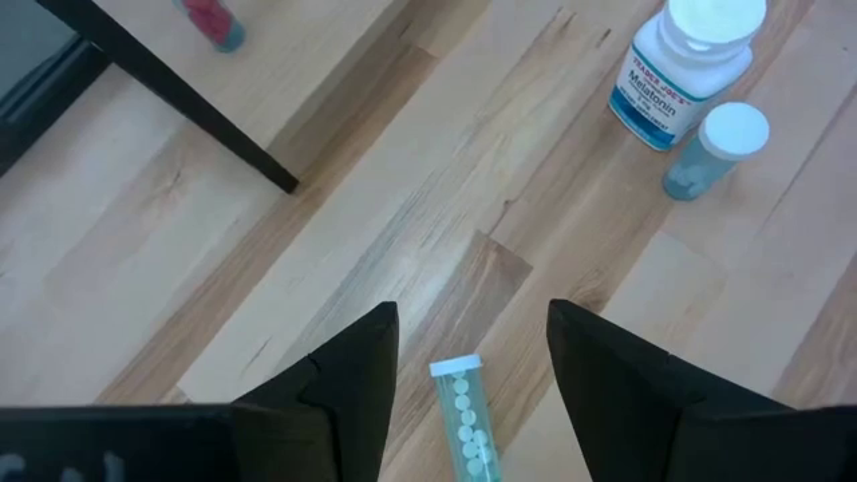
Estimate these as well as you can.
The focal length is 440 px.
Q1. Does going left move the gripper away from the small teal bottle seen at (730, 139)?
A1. yes

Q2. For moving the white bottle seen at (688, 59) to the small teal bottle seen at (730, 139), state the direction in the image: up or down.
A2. down

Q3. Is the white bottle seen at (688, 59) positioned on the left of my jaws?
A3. no

